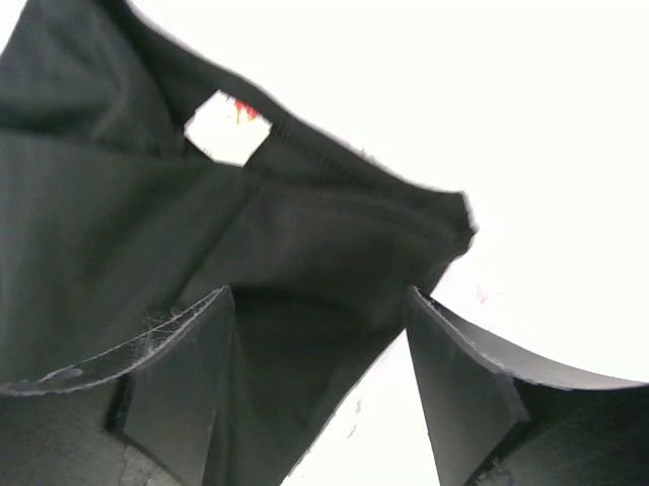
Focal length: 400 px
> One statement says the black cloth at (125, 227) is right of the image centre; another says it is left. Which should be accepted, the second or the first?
the second
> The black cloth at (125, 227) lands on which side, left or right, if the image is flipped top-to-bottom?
left
